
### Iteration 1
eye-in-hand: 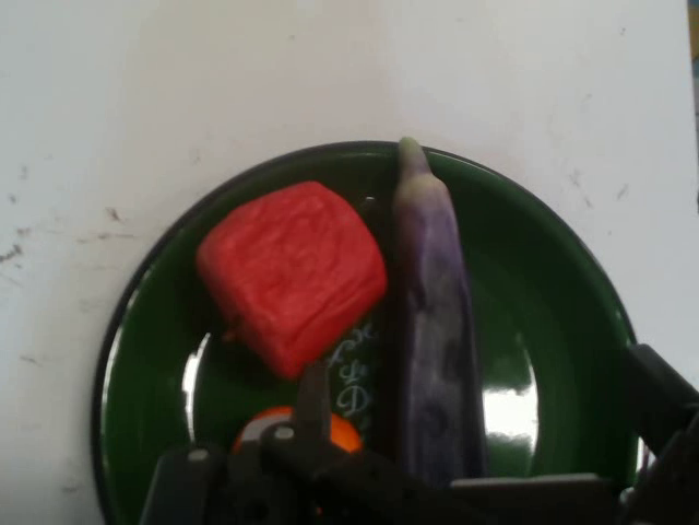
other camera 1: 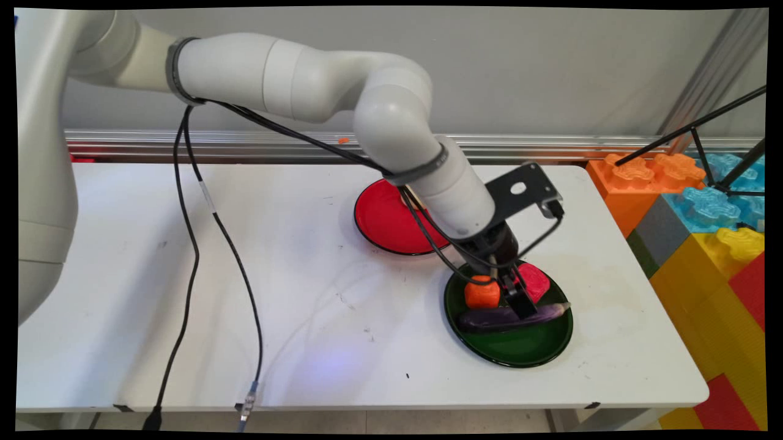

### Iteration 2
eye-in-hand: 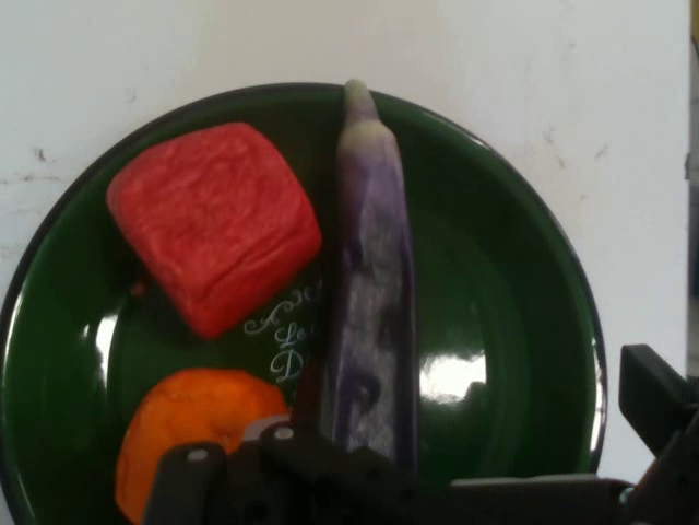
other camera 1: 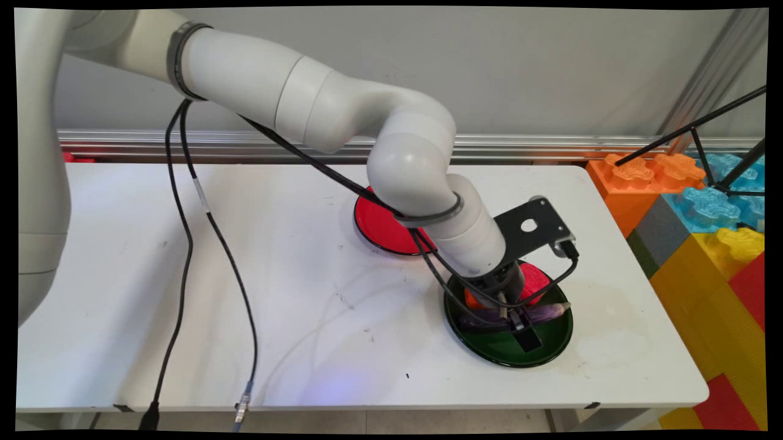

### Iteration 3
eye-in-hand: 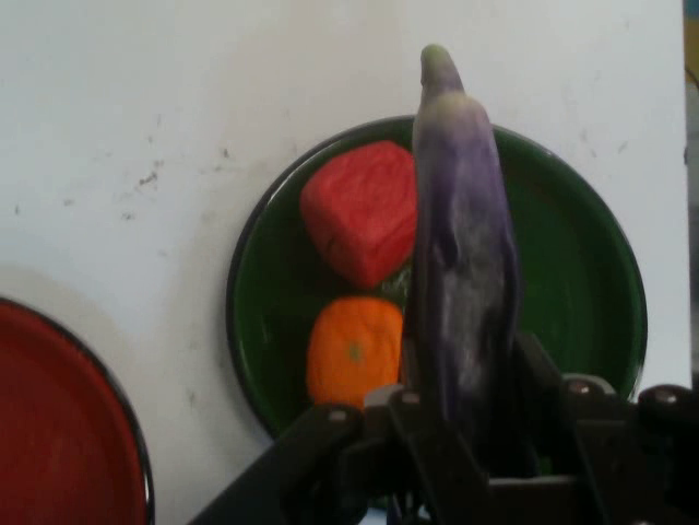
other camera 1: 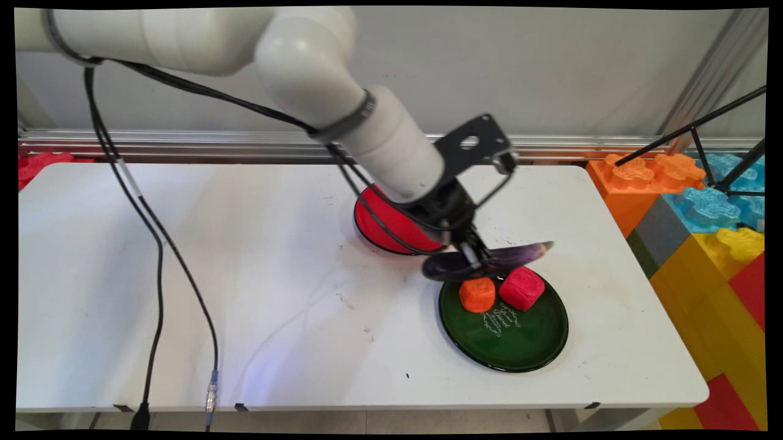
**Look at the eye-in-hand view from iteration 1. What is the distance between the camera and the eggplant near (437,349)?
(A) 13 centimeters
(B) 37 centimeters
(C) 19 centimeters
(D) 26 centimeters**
D

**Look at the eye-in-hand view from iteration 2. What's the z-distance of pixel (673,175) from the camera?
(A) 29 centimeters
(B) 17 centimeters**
A

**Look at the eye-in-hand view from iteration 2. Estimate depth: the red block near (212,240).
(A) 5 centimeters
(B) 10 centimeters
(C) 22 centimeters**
C

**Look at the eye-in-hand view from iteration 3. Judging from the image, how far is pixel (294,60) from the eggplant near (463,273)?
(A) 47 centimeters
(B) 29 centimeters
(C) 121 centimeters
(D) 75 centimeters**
B

